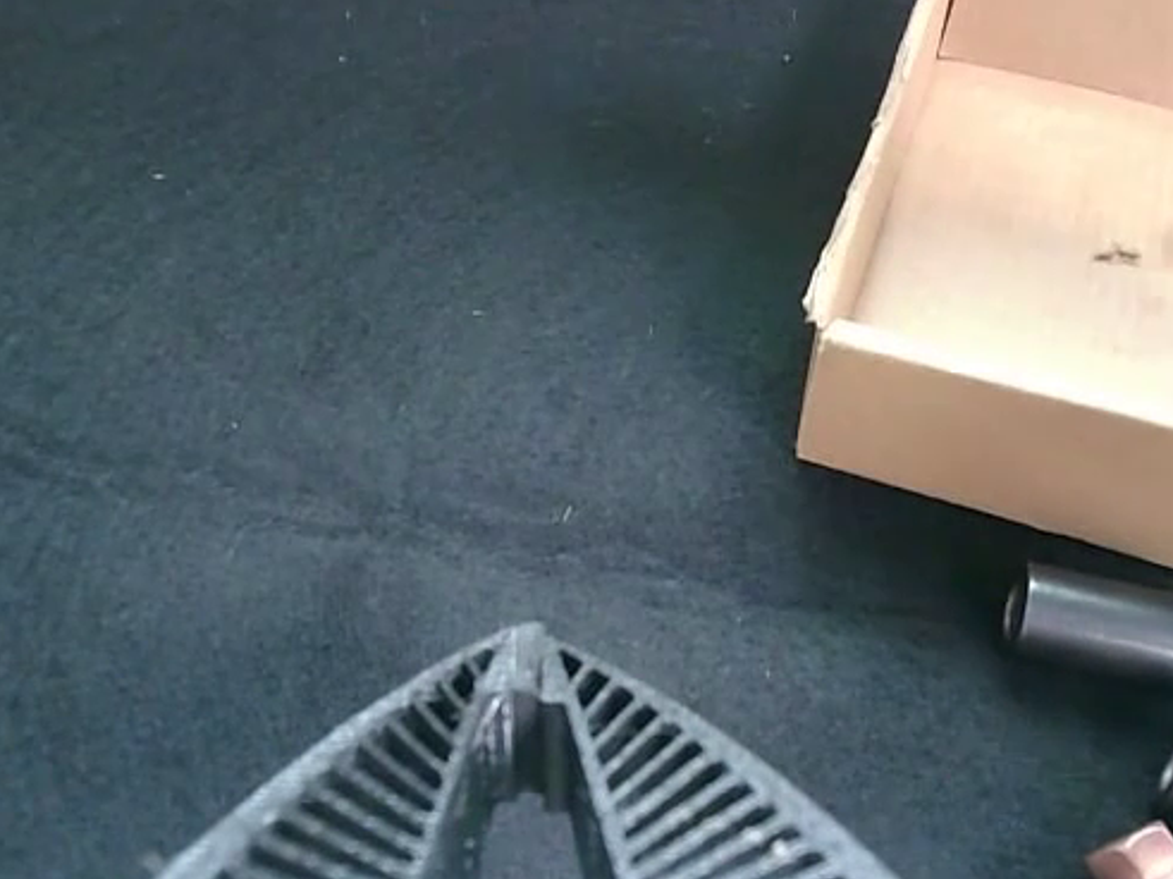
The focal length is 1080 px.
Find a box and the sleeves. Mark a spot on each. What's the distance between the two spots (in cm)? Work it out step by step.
Box: pixel (1004, 414), depth ≈ 19.3 cm
Sleeves: pixel (1109, 624), depth ≈ 19.0 cm
Offset across the image ≈ 4.1 cm
Depth offset = 19.3 − 19.0 = 0.3 cm
Straight-line distance = √(offset across the image² + depth offset²) = √(4.1² + 0.3²) = 4.1 cm
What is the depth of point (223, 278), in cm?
24.0
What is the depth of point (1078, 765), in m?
0.188
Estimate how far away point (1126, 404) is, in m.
0.183
